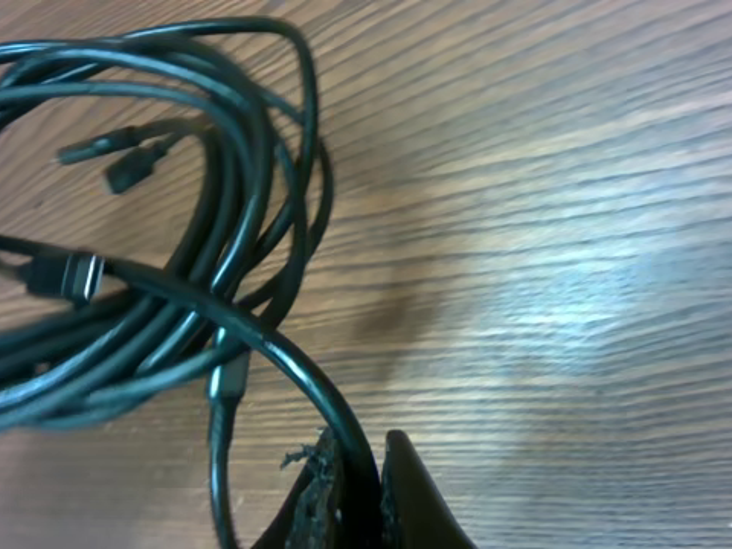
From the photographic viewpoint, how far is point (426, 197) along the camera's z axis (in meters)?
0.212

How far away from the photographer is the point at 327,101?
0.789 feet

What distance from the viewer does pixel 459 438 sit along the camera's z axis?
0.639 feet

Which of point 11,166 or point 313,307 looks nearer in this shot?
point 313,307

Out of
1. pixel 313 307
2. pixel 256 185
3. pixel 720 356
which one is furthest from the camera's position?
pixel 313 307

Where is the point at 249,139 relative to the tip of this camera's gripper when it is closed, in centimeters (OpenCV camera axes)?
(-3.3, -7.0, 3.6)

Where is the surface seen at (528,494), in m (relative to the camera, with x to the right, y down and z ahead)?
(0.060, 0.081, 0.181)

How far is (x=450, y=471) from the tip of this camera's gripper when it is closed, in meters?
0.113

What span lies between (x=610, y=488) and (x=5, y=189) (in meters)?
0.411

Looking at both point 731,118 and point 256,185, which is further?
point 731,118

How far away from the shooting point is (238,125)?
0.430 ft

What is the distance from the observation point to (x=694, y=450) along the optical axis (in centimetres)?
16.0

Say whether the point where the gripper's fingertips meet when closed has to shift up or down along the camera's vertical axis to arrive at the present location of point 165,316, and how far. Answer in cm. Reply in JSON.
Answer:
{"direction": "up", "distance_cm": 2.5}

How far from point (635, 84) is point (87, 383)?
0.656 feet

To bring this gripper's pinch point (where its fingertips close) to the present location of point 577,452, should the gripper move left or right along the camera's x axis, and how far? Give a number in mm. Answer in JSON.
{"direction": "right", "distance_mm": 74}

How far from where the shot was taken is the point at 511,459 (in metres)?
0.185

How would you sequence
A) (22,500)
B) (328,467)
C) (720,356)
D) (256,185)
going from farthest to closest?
(22,500) → (720,356) → (256,185) → (328,467)

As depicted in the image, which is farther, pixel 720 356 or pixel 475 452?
pixel 475 452

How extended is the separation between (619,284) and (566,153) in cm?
5.4

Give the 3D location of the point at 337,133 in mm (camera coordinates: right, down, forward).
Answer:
(-13, -67, 236)

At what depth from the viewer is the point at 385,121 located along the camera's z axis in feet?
0.740

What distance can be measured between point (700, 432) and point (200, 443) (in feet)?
0.710

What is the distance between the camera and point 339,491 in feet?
0.225

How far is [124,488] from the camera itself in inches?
10.65

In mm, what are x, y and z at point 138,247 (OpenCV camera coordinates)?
(-131, -15, 287)

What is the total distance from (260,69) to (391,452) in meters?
0.236

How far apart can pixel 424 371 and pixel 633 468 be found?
0.082 meters
